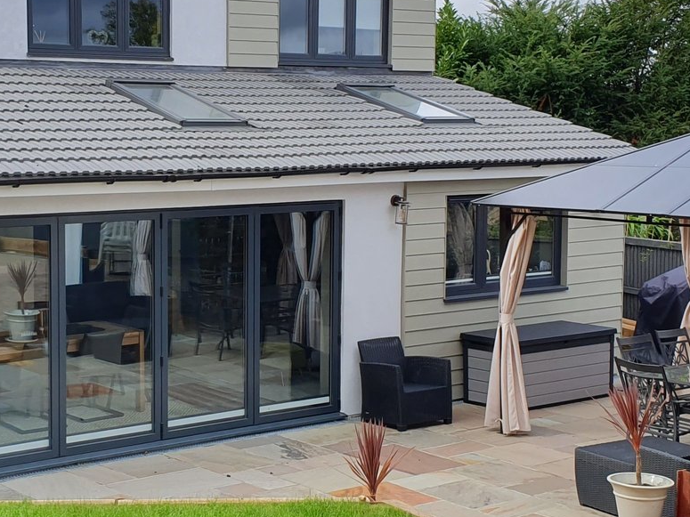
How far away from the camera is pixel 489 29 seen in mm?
34900

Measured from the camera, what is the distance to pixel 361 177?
1333cm

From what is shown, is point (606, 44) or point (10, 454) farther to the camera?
point (606, 44)

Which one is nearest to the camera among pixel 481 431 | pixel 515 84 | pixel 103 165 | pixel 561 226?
pixel 103 165

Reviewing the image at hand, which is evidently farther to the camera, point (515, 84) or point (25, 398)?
point (515, 84)

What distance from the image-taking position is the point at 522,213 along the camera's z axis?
13.7m

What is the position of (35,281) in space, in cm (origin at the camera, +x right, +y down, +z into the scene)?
(-285, 21, 1102)

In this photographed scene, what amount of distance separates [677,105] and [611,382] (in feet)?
71.1

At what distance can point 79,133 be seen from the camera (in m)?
11.7

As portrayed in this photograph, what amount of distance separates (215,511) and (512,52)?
89.4ft

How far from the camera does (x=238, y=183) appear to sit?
12169mm

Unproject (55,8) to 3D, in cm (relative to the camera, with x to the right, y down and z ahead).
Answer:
(-341, -295, 1409)

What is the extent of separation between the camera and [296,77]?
15972 millimetres

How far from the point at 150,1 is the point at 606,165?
5.87 meters

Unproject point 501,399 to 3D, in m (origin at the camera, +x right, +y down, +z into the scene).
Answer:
(1.69, 1.54, 13.52)

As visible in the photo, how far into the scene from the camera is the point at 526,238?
13569 mm

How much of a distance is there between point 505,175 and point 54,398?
20.4 ft

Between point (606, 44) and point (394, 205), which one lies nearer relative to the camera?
point (394, 205)

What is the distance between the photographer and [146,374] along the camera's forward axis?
39.5 feet

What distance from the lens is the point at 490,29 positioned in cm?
3490

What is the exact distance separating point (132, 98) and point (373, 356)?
3.92 meters

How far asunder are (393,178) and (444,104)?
3.12 meters

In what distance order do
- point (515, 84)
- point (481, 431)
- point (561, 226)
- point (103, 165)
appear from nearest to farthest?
1. point (103, 165)
2. point (481, 431)
3. point (561, 226)
4. point (515, 84)
